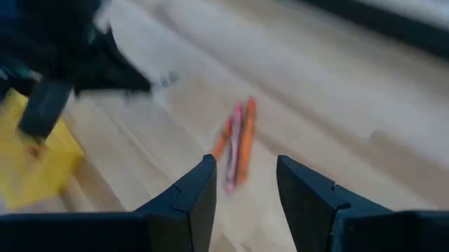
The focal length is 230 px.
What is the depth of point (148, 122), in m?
0.299
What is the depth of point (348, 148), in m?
0.196
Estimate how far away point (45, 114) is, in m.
0.174
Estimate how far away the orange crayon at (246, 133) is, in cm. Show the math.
True span ≈ 9.1 cm
Endpoints: (240, 184), (252, 97)
Apparent span = √((252 − 240)² + (184 − 97)²) = 88 px
Depth = focal length × true span ÷ apparent span = 230 × 9.1 ÷ 88 = 23.8 cm
